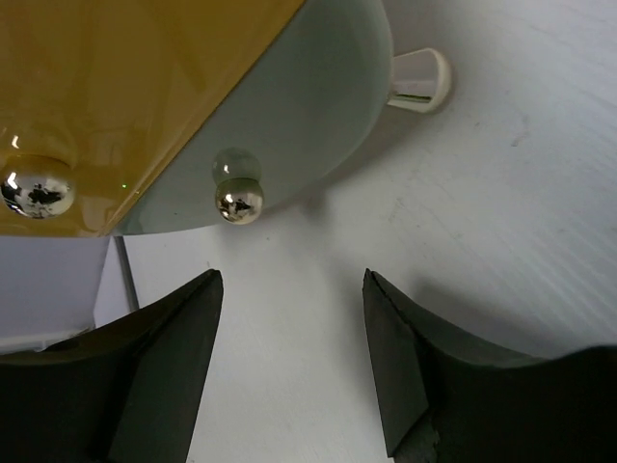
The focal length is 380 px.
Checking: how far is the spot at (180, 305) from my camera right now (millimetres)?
104 mm.
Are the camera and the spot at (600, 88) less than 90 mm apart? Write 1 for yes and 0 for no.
0
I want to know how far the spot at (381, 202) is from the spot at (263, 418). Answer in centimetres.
18.0 cm.
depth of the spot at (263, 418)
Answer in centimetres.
26.7 cm.
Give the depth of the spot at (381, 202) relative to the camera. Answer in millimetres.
186 mm.
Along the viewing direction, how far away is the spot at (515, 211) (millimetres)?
137 mm.
